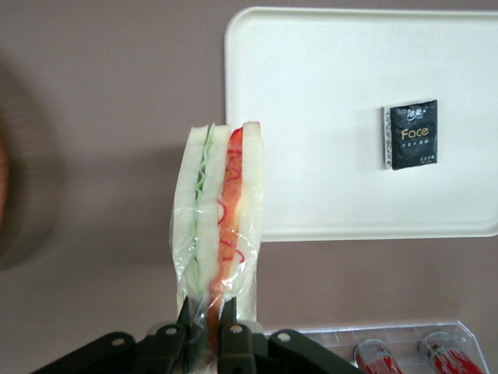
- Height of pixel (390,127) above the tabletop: 21 millimetres
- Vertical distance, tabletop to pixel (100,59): 0 millimetres
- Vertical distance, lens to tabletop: 362 millimetres
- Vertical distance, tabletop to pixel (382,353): 34 millimetres
